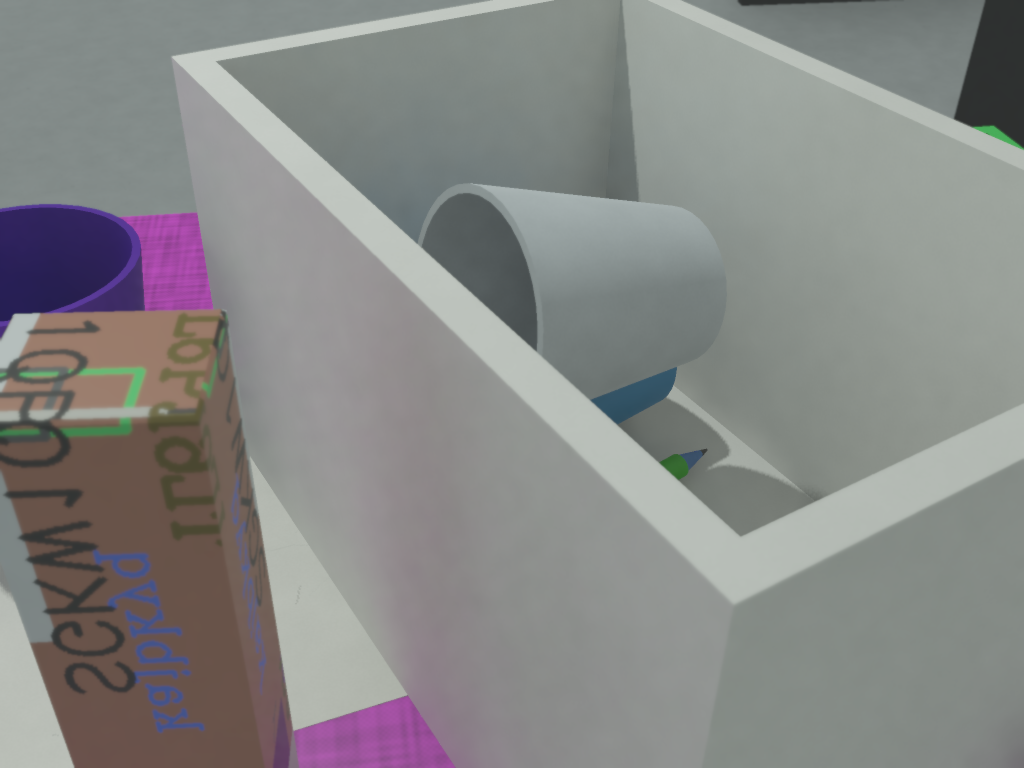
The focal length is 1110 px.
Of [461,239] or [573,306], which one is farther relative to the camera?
[461,239]

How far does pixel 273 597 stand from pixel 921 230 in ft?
0.866

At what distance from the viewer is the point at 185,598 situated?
0.726ft

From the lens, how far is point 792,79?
0.398m

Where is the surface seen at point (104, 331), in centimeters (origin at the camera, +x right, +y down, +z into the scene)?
(-7.9, -1.0, 21.7)

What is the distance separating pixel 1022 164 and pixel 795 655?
19.5 cm

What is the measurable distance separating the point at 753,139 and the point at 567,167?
0.102 meters

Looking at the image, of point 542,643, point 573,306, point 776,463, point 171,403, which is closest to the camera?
point 171,403

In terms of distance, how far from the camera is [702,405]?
50.7 cm

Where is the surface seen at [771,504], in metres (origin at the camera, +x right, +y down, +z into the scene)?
(0.107, 0.049, 0.456)

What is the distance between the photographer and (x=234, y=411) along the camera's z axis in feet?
0.756

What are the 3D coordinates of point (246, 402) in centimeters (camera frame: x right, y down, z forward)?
(-10.9, 0.8, 45.5)

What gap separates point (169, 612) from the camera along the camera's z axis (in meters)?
0.223

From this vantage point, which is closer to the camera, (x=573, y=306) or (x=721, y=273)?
(x=573, y=306)

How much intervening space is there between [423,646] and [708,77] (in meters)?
0.245

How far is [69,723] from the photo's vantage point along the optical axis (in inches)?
9.50

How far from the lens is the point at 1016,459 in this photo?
22.1 cm

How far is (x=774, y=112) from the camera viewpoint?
411 millimetres

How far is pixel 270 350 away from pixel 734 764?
0.235 meters

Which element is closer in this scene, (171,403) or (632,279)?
(171,403)

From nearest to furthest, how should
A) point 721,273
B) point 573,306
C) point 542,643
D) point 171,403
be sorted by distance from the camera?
point 171,403, point 542,643, point 573,306, point 721,273

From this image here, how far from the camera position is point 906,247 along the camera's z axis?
377 mm

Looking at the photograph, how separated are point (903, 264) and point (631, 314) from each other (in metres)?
0.101
